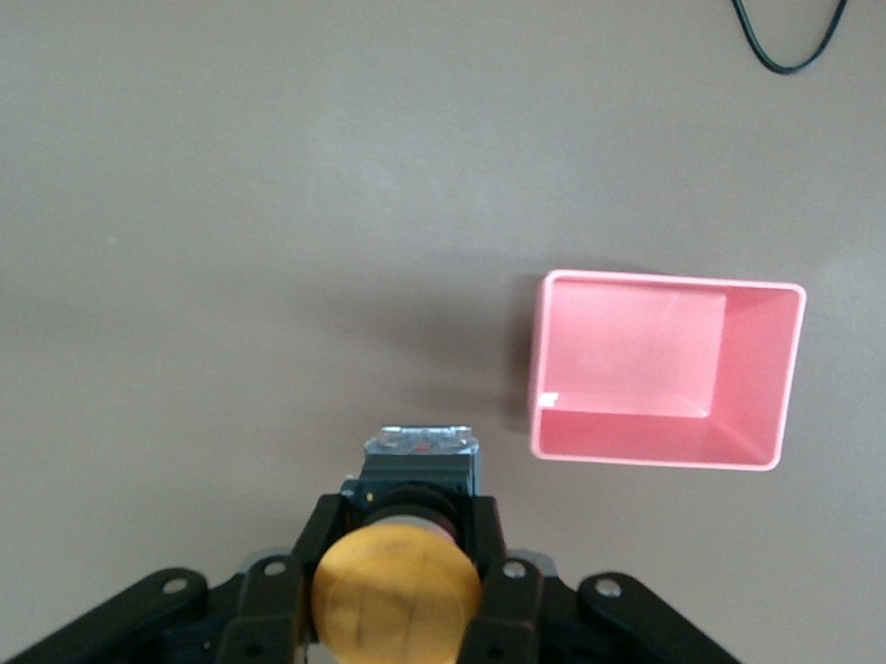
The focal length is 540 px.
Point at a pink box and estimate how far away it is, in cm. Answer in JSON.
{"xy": [659, 370], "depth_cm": 37.1}
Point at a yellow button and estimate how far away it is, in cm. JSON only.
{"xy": [395, 588], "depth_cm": 11.5}
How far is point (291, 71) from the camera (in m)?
0.34
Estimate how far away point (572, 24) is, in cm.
33.6
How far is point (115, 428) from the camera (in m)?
0.38
